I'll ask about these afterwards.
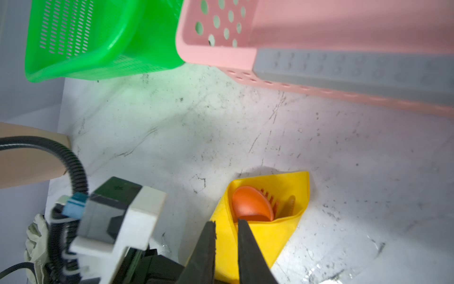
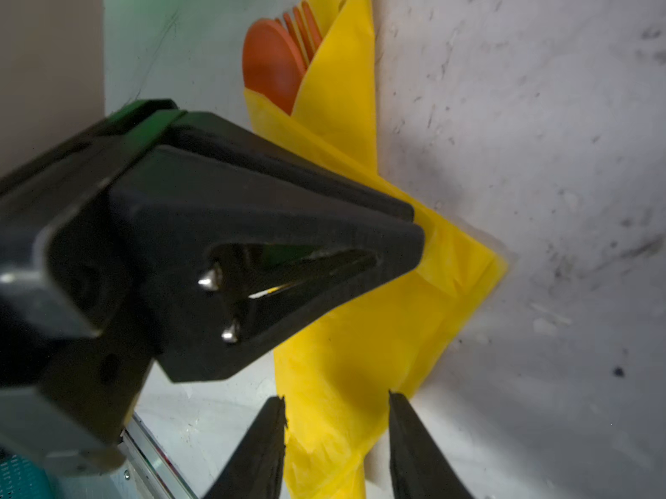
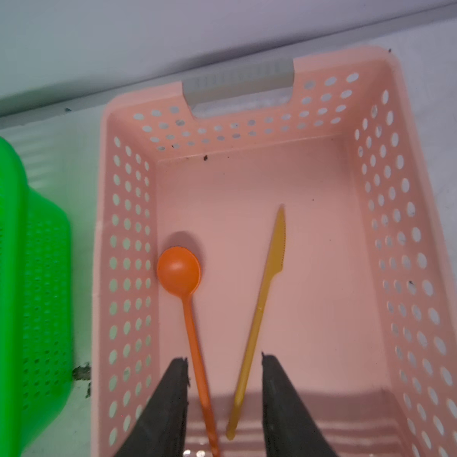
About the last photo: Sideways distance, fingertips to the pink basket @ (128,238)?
7.1 cm left
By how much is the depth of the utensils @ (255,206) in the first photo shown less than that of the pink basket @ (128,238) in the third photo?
6.4 cm
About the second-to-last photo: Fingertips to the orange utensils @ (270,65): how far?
About 12.3 cm
